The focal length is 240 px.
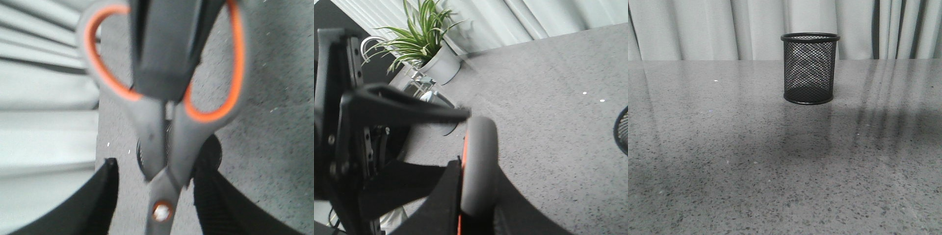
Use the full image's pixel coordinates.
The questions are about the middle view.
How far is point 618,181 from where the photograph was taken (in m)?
0.33

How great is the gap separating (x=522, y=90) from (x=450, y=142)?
10.54 inches

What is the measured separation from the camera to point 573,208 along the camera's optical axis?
343 mm

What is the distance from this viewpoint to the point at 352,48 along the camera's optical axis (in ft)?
0.53

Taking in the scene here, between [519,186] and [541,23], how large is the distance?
1.623 ft

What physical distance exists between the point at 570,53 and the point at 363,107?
0.55 m

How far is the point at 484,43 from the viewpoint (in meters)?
0.99

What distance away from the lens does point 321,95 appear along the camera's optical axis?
15.3 cm

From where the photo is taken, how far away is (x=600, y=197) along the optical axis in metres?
0.33

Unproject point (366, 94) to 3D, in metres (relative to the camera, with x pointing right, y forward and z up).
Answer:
(-0.070, 0.158, 0.012)

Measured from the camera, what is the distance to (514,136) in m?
0.53

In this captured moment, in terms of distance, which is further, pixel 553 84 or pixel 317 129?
pixel 553 84

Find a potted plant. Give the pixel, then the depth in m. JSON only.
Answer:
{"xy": [424, 44], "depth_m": 0.966}

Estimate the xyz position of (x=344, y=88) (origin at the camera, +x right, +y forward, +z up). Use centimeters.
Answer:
(-8.3, 15.8, 1.6)

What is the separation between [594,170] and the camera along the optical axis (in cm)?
35.8

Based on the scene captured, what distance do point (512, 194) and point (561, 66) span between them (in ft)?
1.83

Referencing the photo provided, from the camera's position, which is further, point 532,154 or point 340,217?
point 532,154
